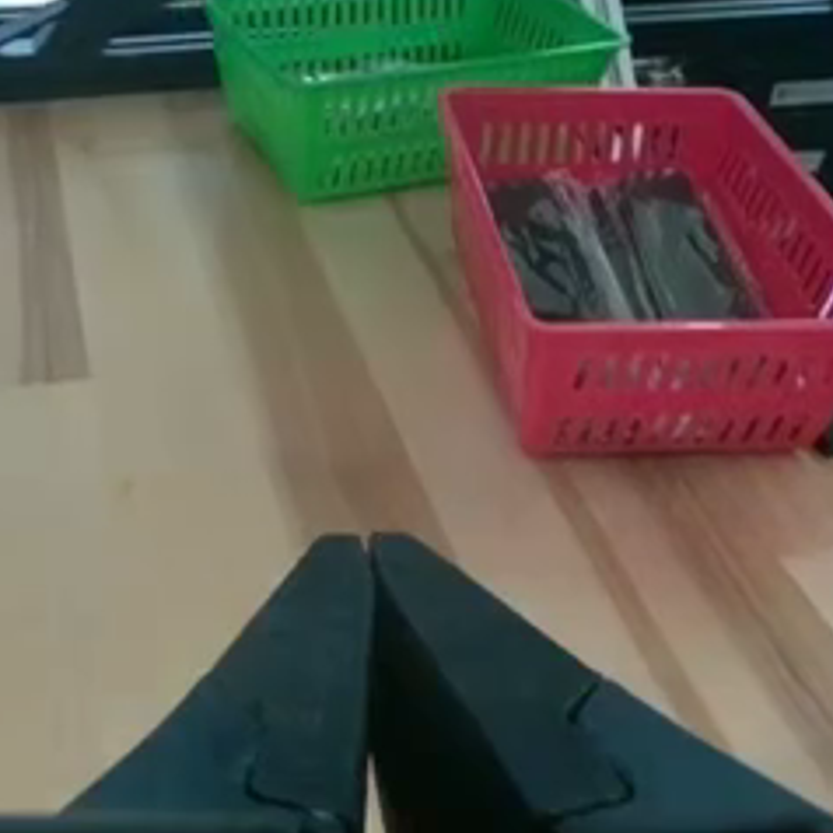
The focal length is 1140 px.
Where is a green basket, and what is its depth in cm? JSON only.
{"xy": [344, 47], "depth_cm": 53.6}
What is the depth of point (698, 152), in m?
0.424
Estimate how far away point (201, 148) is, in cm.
50.3
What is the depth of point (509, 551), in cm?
31.4
